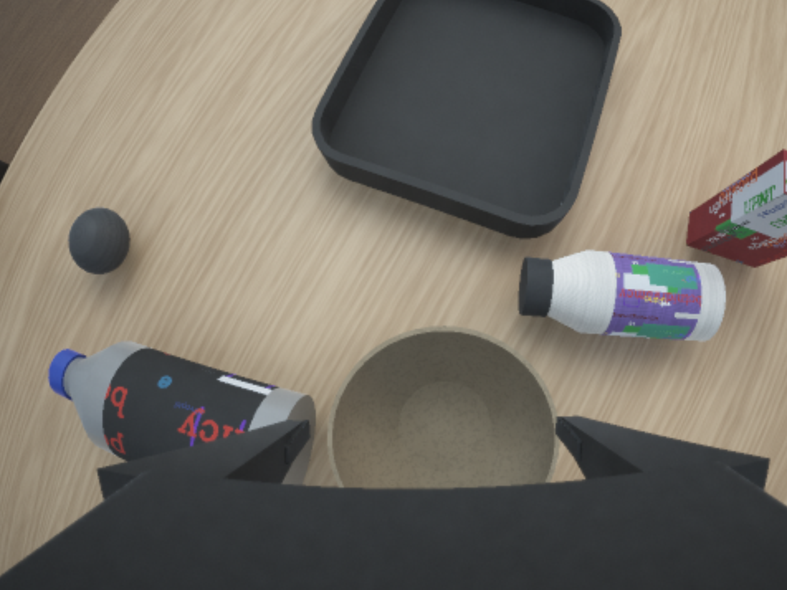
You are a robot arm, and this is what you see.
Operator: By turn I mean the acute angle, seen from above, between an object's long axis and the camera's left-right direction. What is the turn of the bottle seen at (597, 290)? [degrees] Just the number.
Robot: 6
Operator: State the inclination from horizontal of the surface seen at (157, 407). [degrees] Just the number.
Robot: 20
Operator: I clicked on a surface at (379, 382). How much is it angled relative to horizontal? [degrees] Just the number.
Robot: 58
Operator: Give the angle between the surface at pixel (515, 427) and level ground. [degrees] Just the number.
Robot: 50
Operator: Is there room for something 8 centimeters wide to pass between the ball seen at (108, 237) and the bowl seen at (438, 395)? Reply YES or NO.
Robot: YES
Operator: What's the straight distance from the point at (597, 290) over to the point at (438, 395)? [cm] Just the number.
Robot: 10
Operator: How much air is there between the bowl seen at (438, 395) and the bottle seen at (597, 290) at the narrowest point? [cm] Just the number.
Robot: 2
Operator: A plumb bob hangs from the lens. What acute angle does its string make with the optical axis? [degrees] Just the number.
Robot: 10
